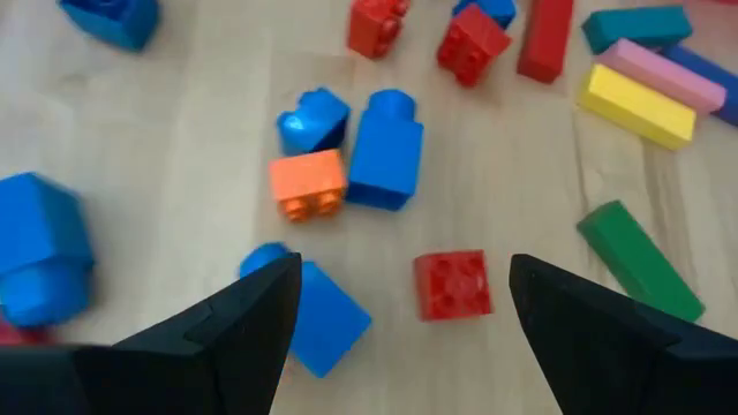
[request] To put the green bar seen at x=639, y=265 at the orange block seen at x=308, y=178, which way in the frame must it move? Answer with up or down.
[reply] up
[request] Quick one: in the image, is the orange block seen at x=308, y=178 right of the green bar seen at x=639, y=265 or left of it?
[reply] left
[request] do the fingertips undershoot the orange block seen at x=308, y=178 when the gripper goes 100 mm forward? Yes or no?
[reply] no
